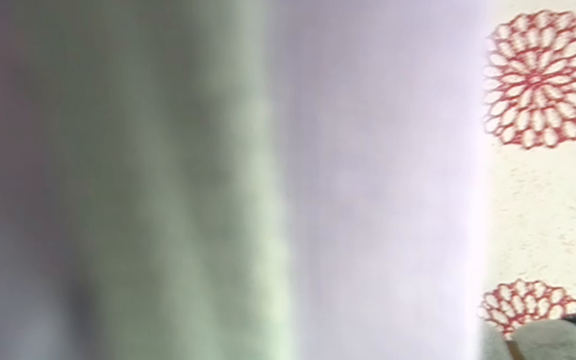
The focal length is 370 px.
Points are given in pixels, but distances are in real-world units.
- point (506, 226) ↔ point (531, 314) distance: 125 mm
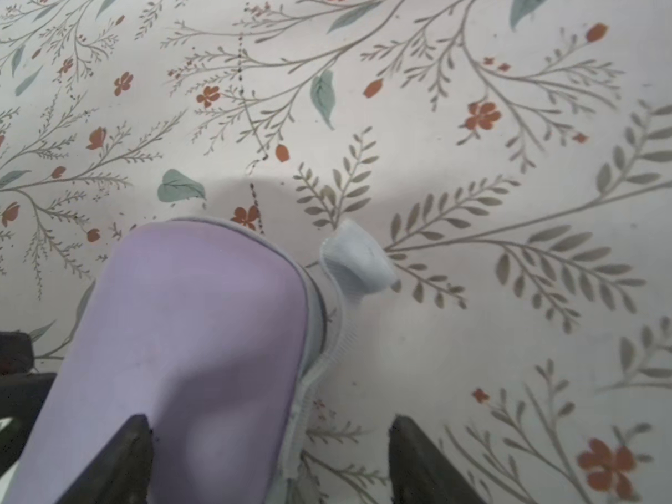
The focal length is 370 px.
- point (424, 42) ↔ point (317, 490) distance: 179 mm
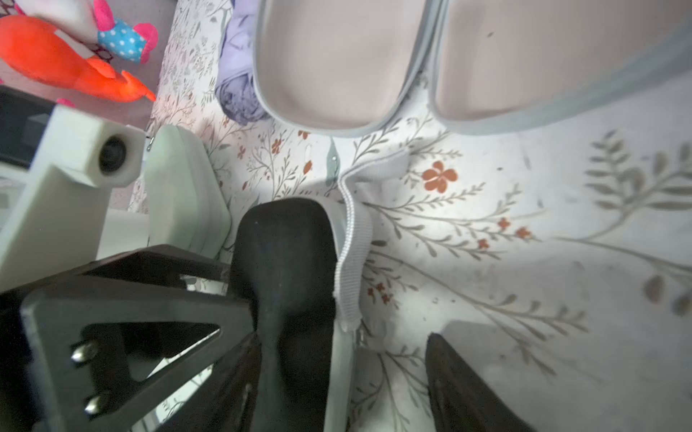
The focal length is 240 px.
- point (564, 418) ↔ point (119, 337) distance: 175 mm
